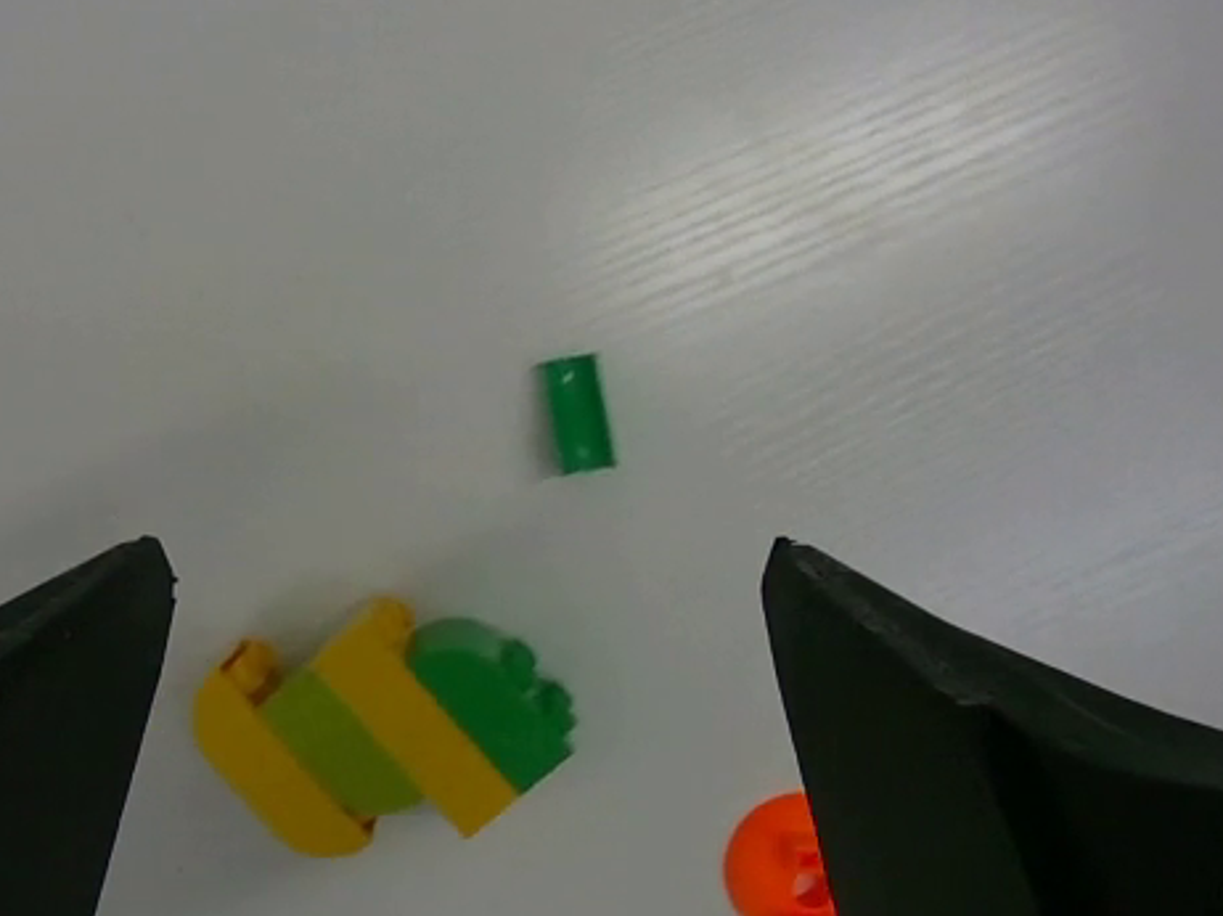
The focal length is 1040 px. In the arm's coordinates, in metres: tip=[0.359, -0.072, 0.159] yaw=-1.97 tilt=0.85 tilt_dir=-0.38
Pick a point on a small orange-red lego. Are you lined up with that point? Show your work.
Small orange-red lego: at (774, 864)
Spot straight below the gripper: (493, 488)
Gap right in the image ~ 0.081 m
Gap up in the image ~ -0.112 m
Image right, in the arm's axes = (cos(yaw), sin(yaw)) = (cos(-1.97), sin(-1.97)) = (-0.389, -0.921)
Image up, in the arm's axes = (-sin(yaw), cos(yaw)) = (0.921, -0.389)
Move = gap right * image right + gap up * image up = 0.081 * (-0.389, -0.921) + (-0.112) * (0.921, -0.389) = (-0.135, -0.031) m
New position = tip + move = (0.359, -0.072) + (-0.135, -0.031) = (0.224, -0.103) m
Length of the move = sqrt((-0.135)**2 + (-0.031)**2) = 0.139 m
Lined up (within 0.02 m)? 0.139 >= 0.02, so no
